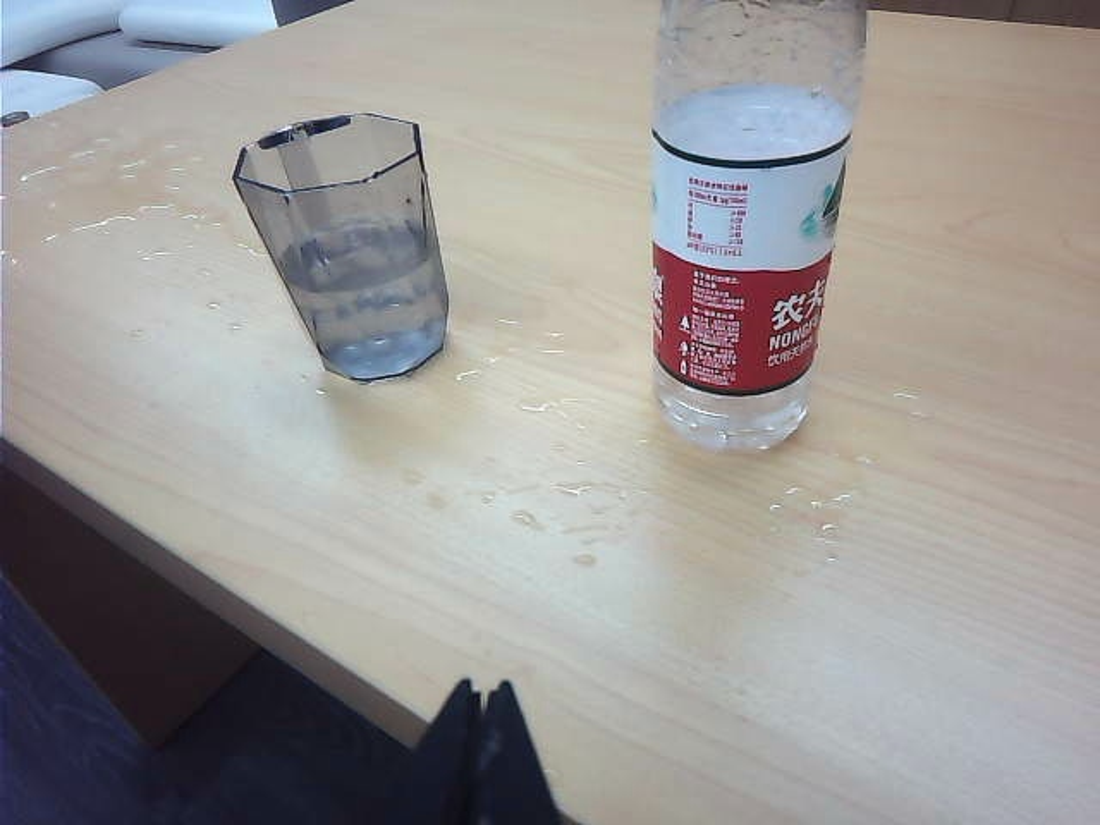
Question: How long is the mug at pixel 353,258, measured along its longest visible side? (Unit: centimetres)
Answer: 12 cm.

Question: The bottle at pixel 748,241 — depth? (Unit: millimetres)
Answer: 245 mm.

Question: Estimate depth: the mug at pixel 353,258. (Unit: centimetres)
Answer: 33 cm.

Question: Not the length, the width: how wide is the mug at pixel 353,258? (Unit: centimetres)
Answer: 7 cm.

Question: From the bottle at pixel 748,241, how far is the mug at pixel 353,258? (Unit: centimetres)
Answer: 17 cm.

